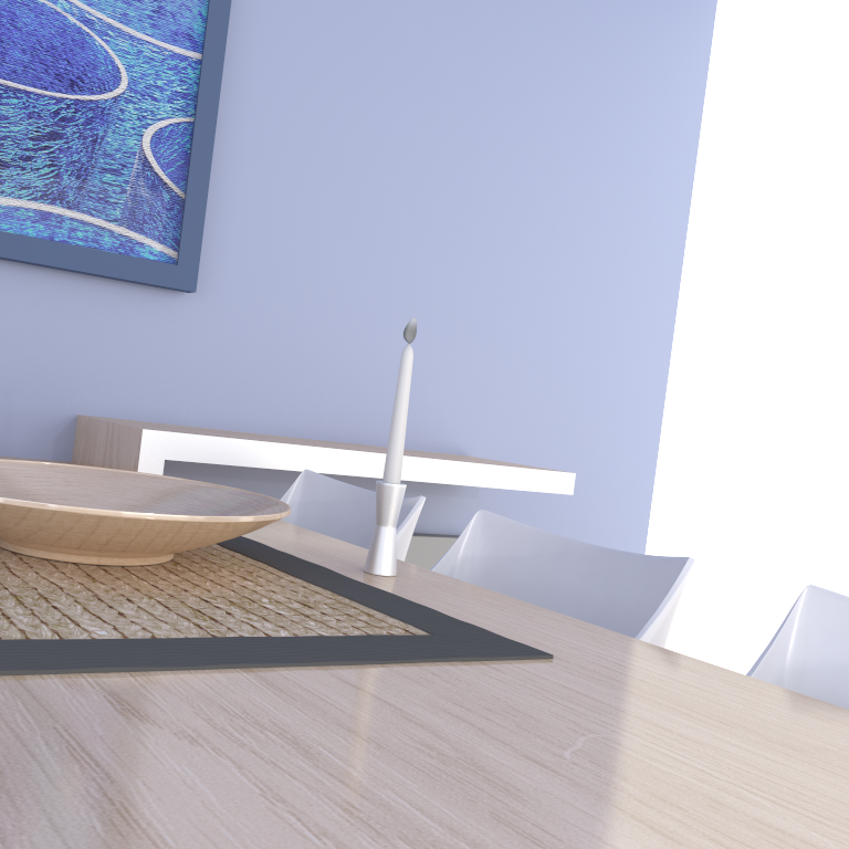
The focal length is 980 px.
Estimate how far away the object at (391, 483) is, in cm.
132.1
